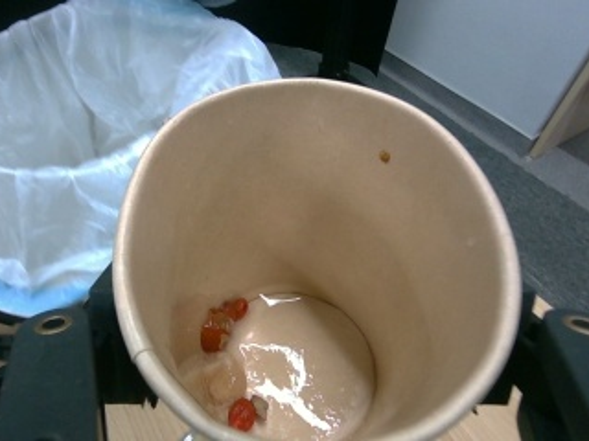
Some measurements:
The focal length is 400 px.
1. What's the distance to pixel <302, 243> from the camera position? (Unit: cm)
roughly 15.4 centimetres
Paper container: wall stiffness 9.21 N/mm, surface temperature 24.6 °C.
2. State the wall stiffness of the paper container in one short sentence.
The wall stiffness of the paper container is 9.21 N/mm.
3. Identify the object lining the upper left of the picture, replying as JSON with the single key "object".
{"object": "plastic bag"}
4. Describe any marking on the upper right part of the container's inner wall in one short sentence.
There is a small brown speck on the otherwise plain tan wall.
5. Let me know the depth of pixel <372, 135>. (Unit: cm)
roughly 10.2 centimetres
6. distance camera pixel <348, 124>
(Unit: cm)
roughly 10.4 centimetres
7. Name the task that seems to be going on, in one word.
Disposal
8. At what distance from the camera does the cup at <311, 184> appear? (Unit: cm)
roughly 12.8 centimetres
